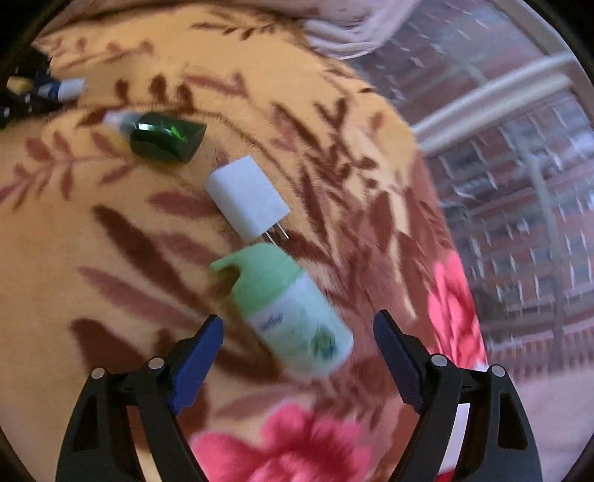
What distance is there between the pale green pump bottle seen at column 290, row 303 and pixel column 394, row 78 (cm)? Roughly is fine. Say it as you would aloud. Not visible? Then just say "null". Forty-eight centimetres
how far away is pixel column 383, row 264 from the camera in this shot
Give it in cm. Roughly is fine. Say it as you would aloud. Twenty-two centimetres
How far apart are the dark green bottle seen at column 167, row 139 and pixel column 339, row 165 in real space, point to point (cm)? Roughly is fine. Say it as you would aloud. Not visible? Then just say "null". Seventeen centimetres
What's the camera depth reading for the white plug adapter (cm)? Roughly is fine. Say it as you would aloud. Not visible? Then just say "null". Fourteen centimetres
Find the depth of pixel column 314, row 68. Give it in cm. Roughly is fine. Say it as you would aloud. Twenty-six centimetres
